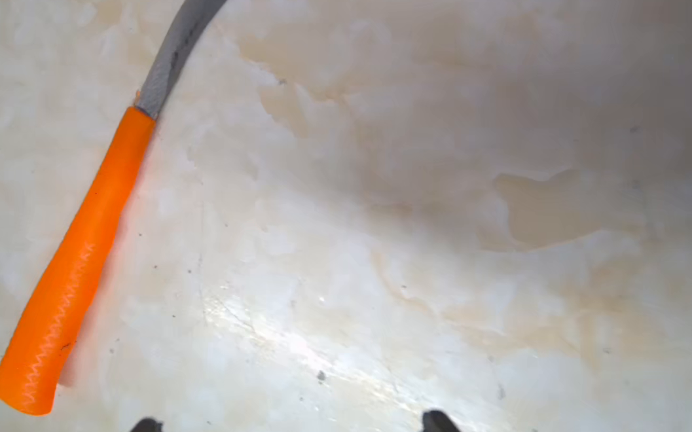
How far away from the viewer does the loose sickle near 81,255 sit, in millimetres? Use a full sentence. In this image, the depth of the loose sickle near 81,255 is roughly 196 mm.
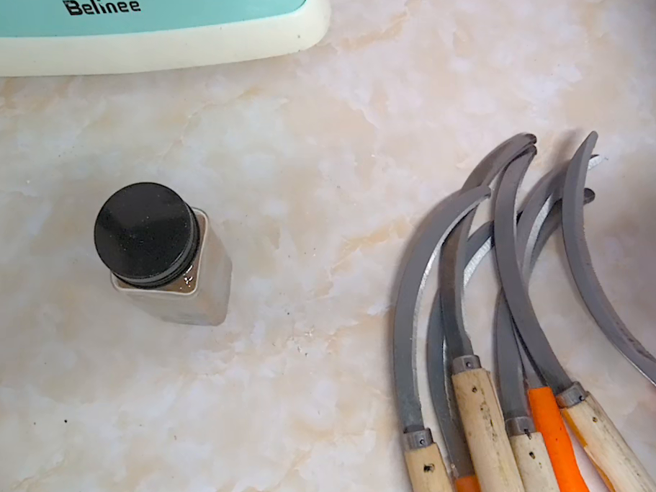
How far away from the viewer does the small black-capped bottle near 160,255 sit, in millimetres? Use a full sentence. In this image, the depth of the small black-capped bottle near 160,255 is roughly 204 mm.
